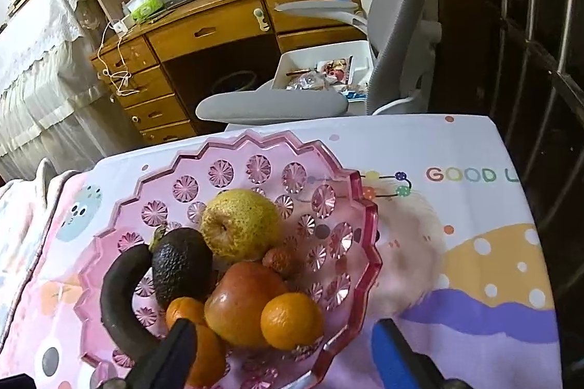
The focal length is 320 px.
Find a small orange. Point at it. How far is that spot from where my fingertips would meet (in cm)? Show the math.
Where the fingertips would meet: pixel (286, 327), depth ~ 12.9 cm
Small orange: pixel (292, 319), depth ~ 18.7 cm
Forward = object depth - fingertip depth = 18.7 - 12.9 = 5.8 cm
Right of the fingertips ~ 0.4 cm
Down from the fingertips ~ 1.1 cm
Total distance = sqrt(forward**2 + right**2 + down**2) = sqrt(5.8**2 + 0.4**2 + 1.1**2) = 5.9 cm
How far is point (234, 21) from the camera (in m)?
0.90
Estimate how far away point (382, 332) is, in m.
0.11
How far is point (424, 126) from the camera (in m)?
0.35
